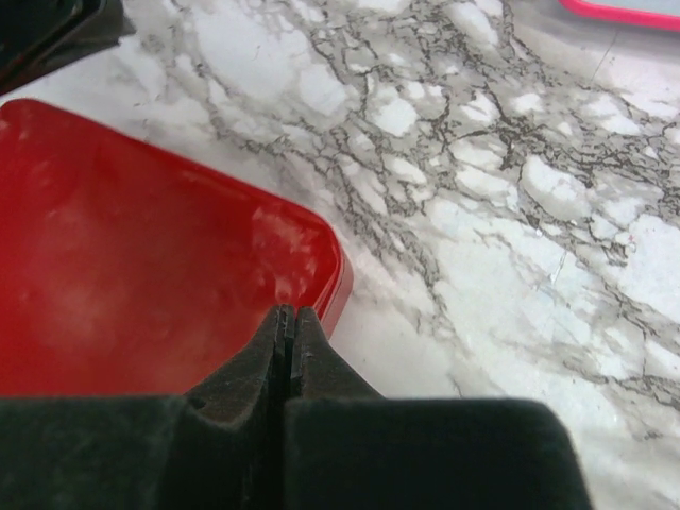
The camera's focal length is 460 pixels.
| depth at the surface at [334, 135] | 25.5 cm |
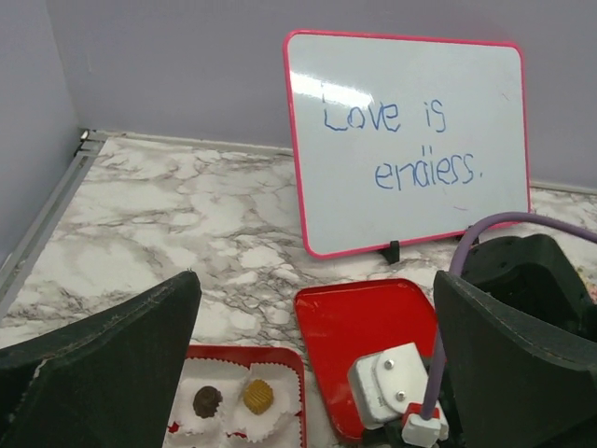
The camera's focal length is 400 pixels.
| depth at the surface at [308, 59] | 52.6 cm |
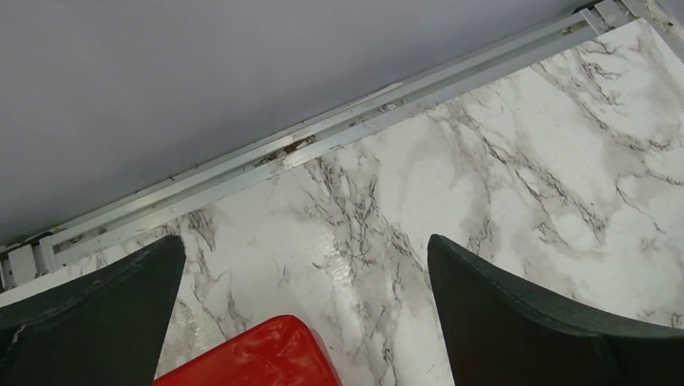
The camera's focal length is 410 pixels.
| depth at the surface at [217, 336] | 32.8 cm |
